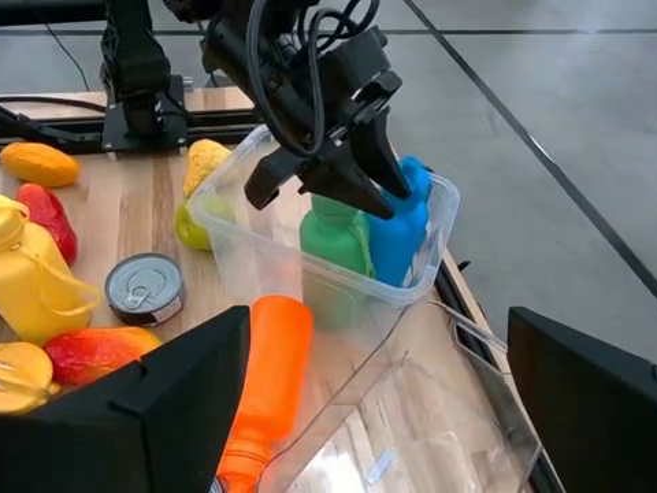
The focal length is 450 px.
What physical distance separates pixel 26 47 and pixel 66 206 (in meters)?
2.378

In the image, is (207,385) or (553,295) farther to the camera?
(553,295)

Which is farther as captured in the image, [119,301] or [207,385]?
[119,301]

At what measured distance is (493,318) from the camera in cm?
159.5

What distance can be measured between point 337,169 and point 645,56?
13.057ft

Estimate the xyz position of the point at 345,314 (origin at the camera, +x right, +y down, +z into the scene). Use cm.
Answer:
(1.9, 7.5, 48.8)

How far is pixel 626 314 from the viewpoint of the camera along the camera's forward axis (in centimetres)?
166.4

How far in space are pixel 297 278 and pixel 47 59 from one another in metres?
2.548

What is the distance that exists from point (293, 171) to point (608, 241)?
2035 mm

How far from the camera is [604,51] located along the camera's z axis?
10.689 ft

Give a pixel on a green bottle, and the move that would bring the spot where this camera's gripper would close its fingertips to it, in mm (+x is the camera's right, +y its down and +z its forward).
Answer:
[336, 240], offset (-5, -25, 328)

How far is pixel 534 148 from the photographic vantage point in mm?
2337

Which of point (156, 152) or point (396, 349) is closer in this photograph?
point (396, 349)

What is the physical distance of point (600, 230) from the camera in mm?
1958

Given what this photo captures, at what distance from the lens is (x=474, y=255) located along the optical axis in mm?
1791

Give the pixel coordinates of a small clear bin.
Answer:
[241, 234]

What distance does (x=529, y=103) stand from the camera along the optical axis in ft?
8.668

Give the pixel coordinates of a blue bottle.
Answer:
[398,218]

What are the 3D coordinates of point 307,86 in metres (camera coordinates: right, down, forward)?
(-0.016, -0.123, 0.342)

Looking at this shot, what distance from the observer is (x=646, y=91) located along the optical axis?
9.474 ft
